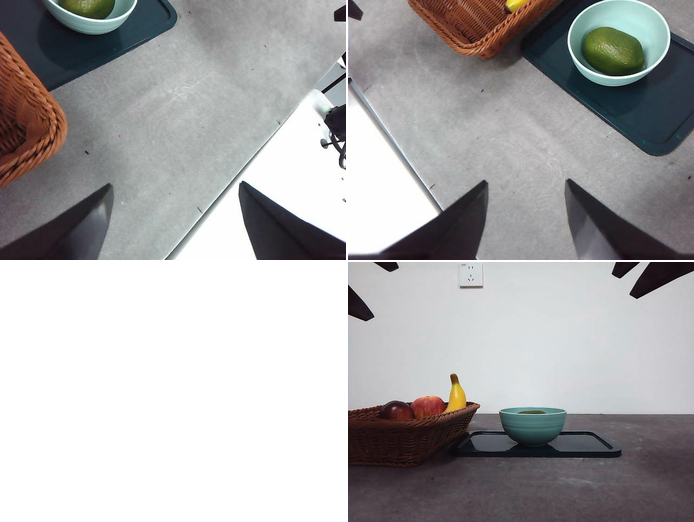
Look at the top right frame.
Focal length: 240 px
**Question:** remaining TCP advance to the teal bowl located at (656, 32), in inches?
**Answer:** Still 9.0in.

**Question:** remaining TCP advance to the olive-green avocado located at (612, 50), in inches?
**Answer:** Still 8.5in.

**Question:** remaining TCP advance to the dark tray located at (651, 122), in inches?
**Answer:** Still 7.6in.

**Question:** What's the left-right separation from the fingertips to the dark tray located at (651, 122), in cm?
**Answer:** For the dark tray located at (651, 122): 16.1cm to the right.

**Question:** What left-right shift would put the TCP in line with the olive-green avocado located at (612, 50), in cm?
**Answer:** 10.8cm to the right or so.

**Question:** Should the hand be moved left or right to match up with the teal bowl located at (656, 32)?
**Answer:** Right, that's it.

